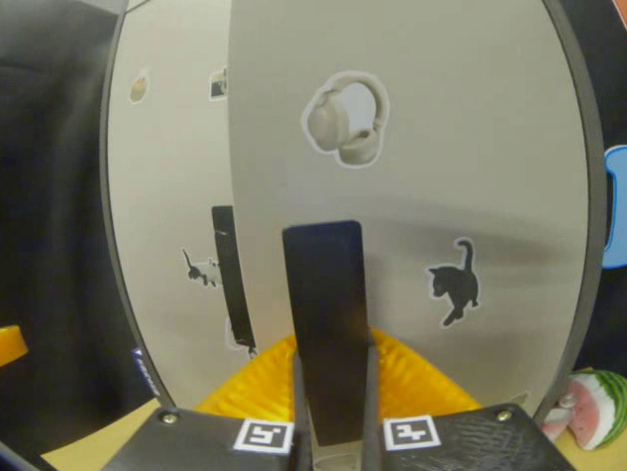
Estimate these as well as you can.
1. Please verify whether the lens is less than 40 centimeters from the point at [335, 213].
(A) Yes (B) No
A
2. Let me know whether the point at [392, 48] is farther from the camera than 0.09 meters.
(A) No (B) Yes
B
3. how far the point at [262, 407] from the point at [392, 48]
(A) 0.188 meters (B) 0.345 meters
A
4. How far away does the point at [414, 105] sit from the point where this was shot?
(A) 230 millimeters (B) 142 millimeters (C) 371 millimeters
B
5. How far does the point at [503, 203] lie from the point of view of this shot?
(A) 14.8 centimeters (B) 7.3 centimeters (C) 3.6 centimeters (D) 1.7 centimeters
A
